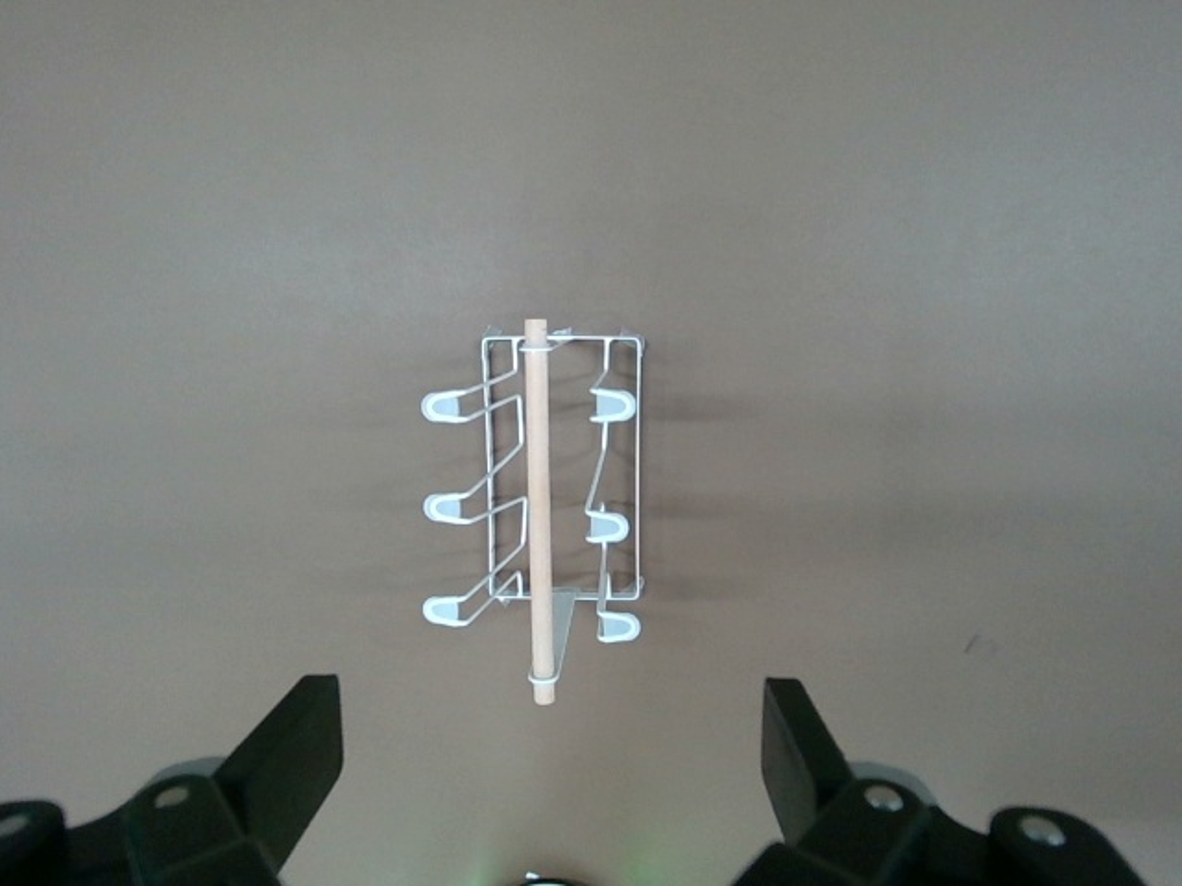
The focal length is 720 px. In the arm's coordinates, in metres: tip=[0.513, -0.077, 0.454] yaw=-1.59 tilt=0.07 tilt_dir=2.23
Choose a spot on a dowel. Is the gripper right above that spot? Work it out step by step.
Dowel: at (536, 327)
Where the gripper would land: (614, 453)
Error right in the image ≈ -0.040 m
Error up in the image ≈ 0.101 m
Image right, in the arm's axes = (cos(yaw), sin(yaw)) = (cos(-1.59), sin(-1.59)) = (-0.019, -1.000)
Image up, in the arm's axes = (-sin(yaw), cos(yaw)) = (1.000, -0.019)
Move = error right * image right + error up * image up = -0.040 * (-0.019, -1.000) + 0.101 * (1.000, -0.019) = (0.102, 0.038) m
Goal = tip + move = (0.513, -0.077) + (0.102, 0.038) = (0.615, -0.039) m
Distance to move = sqrt(0.102^2 + 0.038^2) = 0.109 m
Lined up (within 0.02 m)? 0.109 >= 0.02, so no
